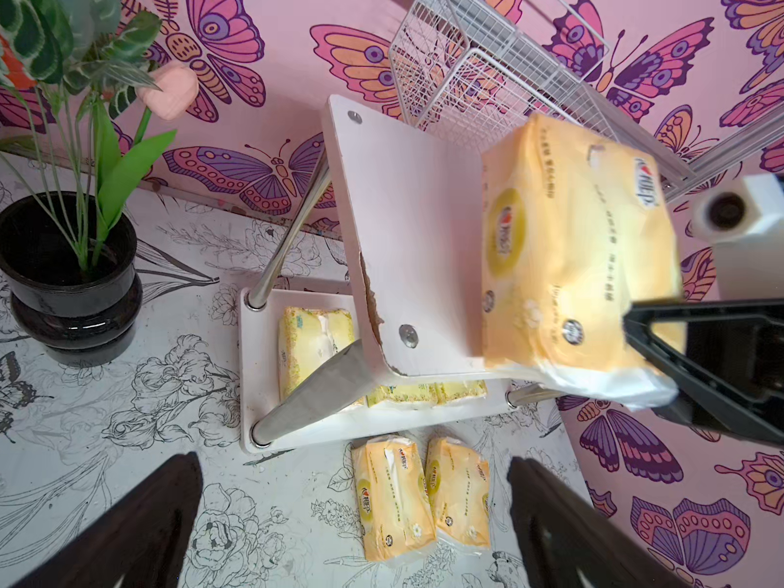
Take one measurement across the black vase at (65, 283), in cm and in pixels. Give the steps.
Actual size: about 12.2 cm
Edge pixels: (2, 270), (141, 299)
Apparent size = sqrt((141 - 2)^2 + (299 - 270)^2) = 142 px
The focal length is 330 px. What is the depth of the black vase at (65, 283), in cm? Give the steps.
Depth = focal length * actual size / apparent size = 330 * 12.2 / 142 = 28.4 cm
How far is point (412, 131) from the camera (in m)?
0.273
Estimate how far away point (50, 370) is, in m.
0.365
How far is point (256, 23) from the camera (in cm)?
40.1
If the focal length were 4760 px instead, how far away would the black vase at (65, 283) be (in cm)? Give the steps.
Depth = focal length * actual size / apparent size = 4760 * 12.2 / 142 = 409.0 cm
